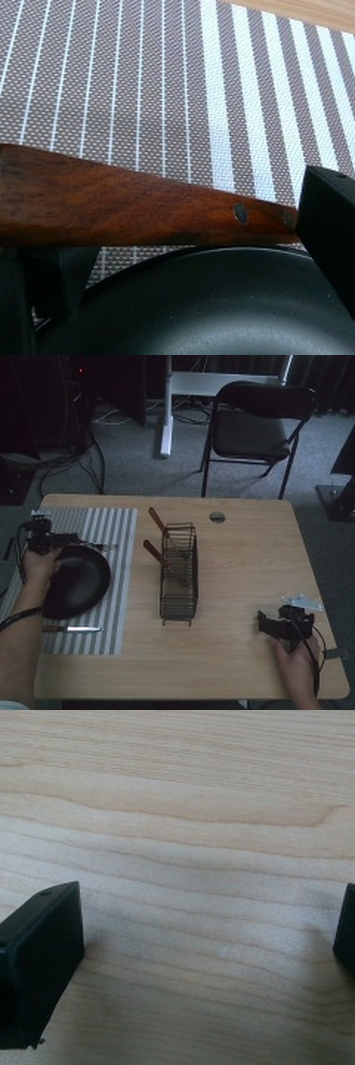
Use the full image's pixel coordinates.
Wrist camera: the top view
distance from the surface at (244, 65) to the surface at (348, 138)? -> Just about 7.8 centimeters.
So how far away from us is the surface at (45, 46) in this picture? -> Maybe 16.0 centimeters.
Can you tell how far the surface at (82, 55) is from the camera? -> Close to 16.5 centimeters.
How far into the scene is the surface at (252, 157), counting from the camera? -> I'd estimate 17.1 centimeters.
Camera-to-surface at (348, 138) range? -> It's roughly 19.8 centimeters from the lens.
